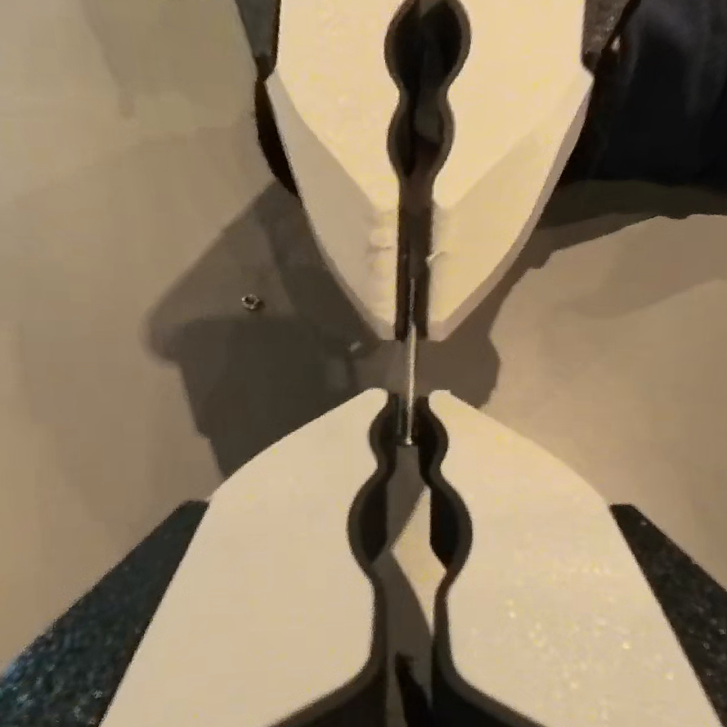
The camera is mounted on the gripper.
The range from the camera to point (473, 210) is 116 mm.
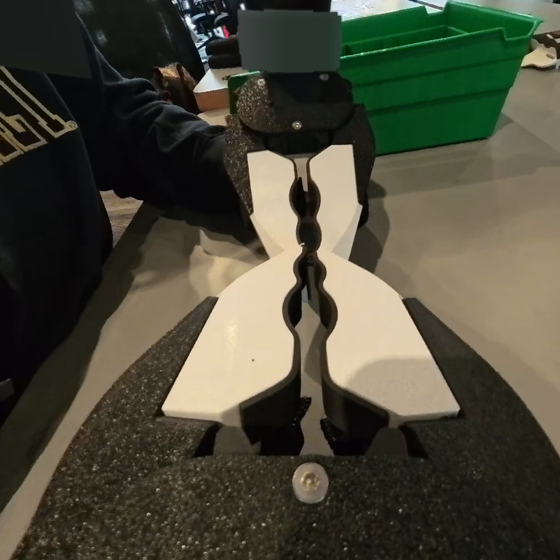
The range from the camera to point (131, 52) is 1087 mm.
